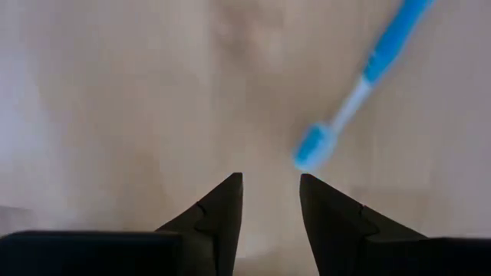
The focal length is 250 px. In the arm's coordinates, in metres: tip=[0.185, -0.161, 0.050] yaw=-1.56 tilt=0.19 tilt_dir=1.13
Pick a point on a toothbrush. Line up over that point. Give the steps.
Toothbrush: at (314, 150)
Going straight down, the gripper lands at: (278, 144)
Error right in the image ~ 0.024 m
Error up in the image ~ -0.002 m
Image right, in the arm's axes = (cos(yaw), sin(yaw)) = (cos(-1.56), sin(-1.56)) = (0.011, -1.000)
Image up, in the arm's axes = (-sin(yaw), cos(yaw)) = (1.000, 0.011)
Move = error right * image right + error up * image up = 0.024 * (0.011, -1.000) + (-0.002) * (1.000, 0.011) = (-0.002, -0.024) m
New position = tip + move = (0.185, -0.161) + (-0.002, -0.024) = (0.183, -0.185) m
Distance to move = sqrt((-0.002)**2 + (-0.024)**2) = 0.024 m
Already lined up (within 0.02 m)? 0.024 >= 0.02, so no
